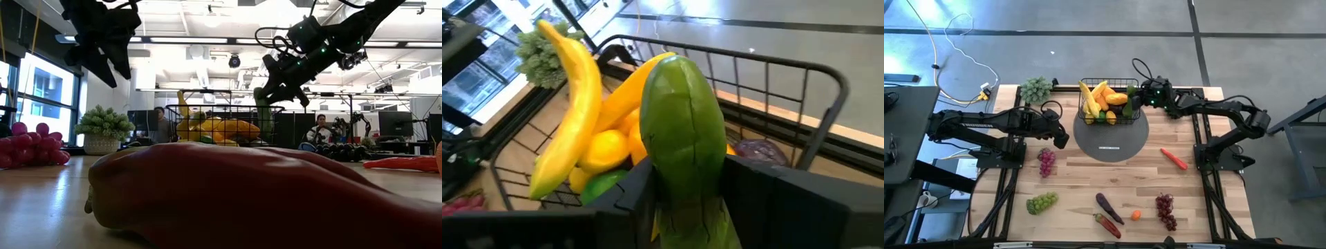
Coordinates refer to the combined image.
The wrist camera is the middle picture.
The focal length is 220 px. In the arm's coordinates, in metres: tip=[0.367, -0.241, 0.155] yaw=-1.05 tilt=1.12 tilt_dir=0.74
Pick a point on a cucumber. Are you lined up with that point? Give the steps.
Cucumber: pixel (682, 149)
Spot straight below the gripper: (688, 163)
Error right in the image ≈ 0.006 m, ignoring height (the point only appears left of the landing spot because of the viewpoint)
Error up in the image ≈ -0.010 m, ignoring height (the point only appears above the landing spot because of the viewpoint)
Image right, in the arm's axes = (cos(yaw), sin(yaw)) = (cos(-1.05), sin(-1.05)) = (0.498, -0.867)
Image up, in the arm's axes = (-sin(yaw), cos(yaw)) = (0.867, 0.498)
Move = error right × image right + error up × image up = 0.006 × (0.498, -0.867) + (-0.010) × (0.867, 0.498) = (-0.006, -0.010) m
Target = tip + move = (0.367, -0.241) + (-0.006, -0.010) = (0.361, -0.251) m
Distance to move = √((-0.006)² + (-0.010)²) = 0.012 m
Lined up (within 0.02 m)? 0.012 < 0.02, so yes
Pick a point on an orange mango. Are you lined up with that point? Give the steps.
Orange mango: pixel (626, 93)
Spot straight below the gripper: (688, 163)
Error right in the image ≈ -0.090 m
Error up in the image ≈ 0.147 m
Image right, in the arm's axes = (cos(yaw), sin(yaw)) = (cos(-1.05), sin(-1.05)) = (0.498, -0.867)
Image up, in the arm's axes = (-sin(yaw), cos(yaw)) = (0.867, 0.498)
Move = error right × image right + error up × image up = -0.090 × (0.498, -0.867) + 0.147 × (0.867, 0.498) = (0.083, 0.151) m
Target = tip + move = (0.367, -0.241) + (0.083, 0.151) = (0.450, -0.090) m
Distance to move = √(0.083² + 0.151²) = 0.172 m
Lined up (within 0.02 m)? 0.172 ≥ 0.02, so no
